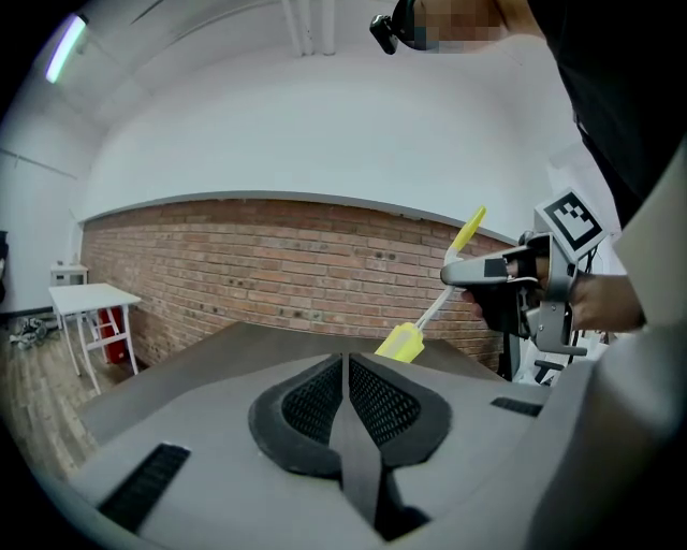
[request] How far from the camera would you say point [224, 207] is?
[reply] 77.5 cm
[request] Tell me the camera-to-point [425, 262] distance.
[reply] 83.7 cm
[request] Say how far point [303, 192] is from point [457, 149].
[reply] 92.3 cm
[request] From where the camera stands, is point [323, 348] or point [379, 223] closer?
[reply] point [323, 348]
